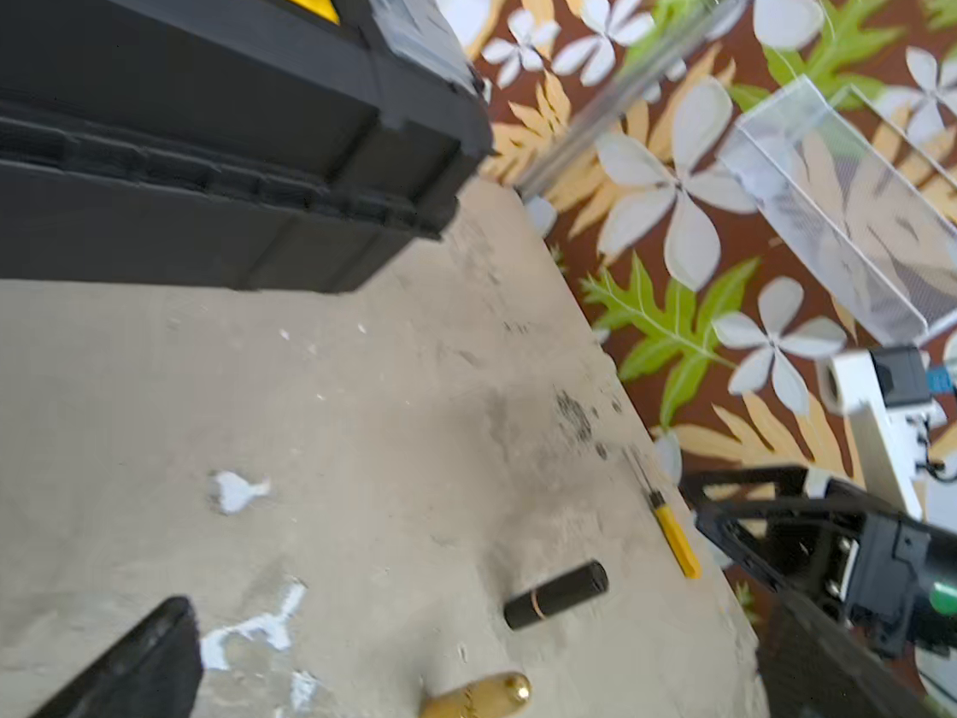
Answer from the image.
How far does the TCP still need to travel forward to reach the level of the small black cylinder at x=577, y=584? Report lengths in cm. No need to be exact. ~19 centimetres
Robot, is the toolbox at x=47, y=46 under 53 centimetres from your finger tips? Yes or no? Yes
Is the small black cylinder at x=577, y=584 left or right of the robot hand? Right
